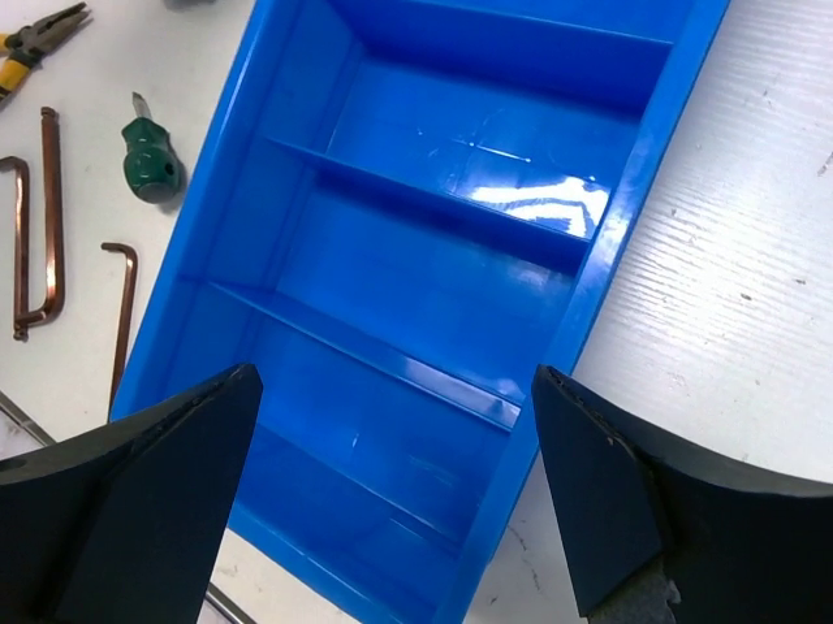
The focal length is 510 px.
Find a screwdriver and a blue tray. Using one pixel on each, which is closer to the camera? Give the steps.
Screwdriver: pixel (151, 163), depth ≈ 34.2 cm
Blue tray: pixel (492, 109), depth ≈ 27.8 cm
Depths: 27.8 < 34.2
Closer: blue tray
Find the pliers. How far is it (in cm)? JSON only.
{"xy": [33, 42], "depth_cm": 42.0}
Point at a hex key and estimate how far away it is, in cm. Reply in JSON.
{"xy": [132, 260], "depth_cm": 37.6}
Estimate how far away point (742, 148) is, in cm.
23.4
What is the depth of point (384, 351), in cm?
27.1
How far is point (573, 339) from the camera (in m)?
0.177
